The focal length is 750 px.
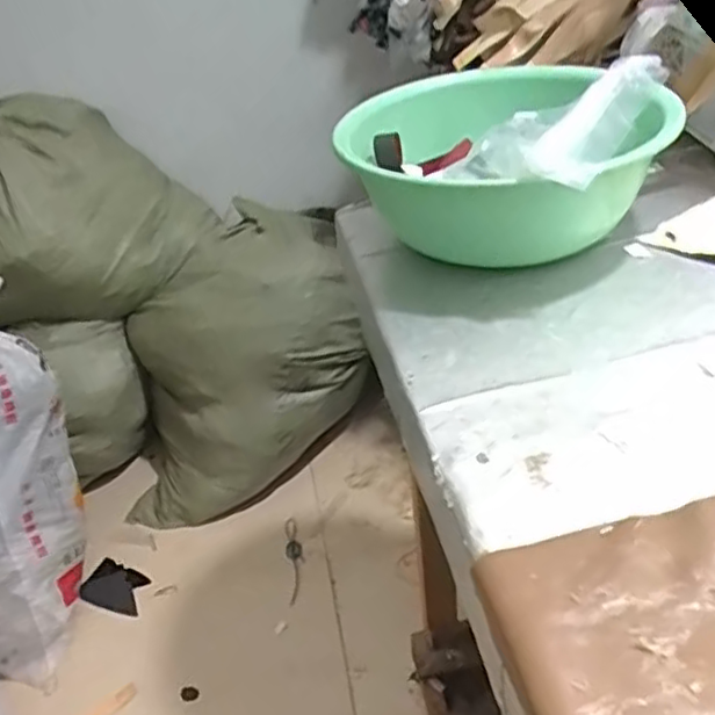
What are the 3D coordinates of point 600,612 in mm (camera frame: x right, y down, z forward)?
(130, 136, 402)

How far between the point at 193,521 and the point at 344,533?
303mm

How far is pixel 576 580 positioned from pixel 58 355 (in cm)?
123.9

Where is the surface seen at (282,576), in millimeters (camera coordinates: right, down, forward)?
(-134, 392, 1345)

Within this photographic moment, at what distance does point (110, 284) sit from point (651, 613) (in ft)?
4.130

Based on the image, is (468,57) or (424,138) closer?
(424,138)

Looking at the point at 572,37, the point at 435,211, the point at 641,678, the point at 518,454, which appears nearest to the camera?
the point at 641,678

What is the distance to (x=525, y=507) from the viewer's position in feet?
1.545

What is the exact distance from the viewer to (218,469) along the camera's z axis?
1438 mm

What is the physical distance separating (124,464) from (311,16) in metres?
1.058

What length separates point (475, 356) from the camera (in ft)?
1.986

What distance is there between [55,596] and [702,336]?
113.5cm

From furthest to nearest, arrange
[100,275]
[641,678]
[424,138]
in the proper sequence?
[100,275]
[424,138]
[641,678]

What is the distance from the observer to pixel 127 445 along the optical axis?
156.7 cm

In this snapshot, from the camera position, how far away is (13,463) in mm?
1235

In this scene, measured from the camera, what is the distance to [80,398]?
4.726 ft

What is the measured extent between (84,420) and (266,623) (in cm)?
53.9

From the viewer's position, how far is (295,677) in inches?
46.94

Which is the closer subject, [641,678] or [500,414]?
[641,678]

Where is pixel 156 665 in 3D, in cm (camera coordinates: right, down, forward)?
(-33.0, 50.6, 123.2)

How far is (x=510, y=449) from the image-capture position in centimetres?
51.6

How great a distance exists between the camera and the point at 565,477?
48.8cm

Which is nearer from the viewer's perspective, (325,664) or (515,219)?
(515,219)
